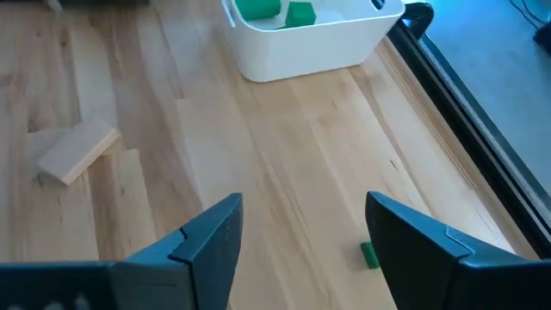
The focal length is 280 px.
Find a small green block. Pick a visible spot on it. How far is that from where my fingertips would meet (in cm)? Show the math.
Where the fingertips would meet: pixel (308, 202), depth: about 10.9 cm
Small green block: pixel (368, 257), depth: about 26.1 cm
Ahead = object depth - fingertip depth = 26.1 - 10.9 = 15.2 cm
Right of the fingertips: about 7.1 cm
Down from the fingertips: about 7.7 cm
Distance = sqrt(ahead^2 + right^2 + down^2) = sqrt(15.2^2 + 7.1^2 + 7.7^2) = 18.5 cm
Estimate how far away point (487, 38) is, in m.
1.953
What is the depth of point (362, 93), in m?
0.357
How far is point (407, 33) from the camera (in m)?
0.400
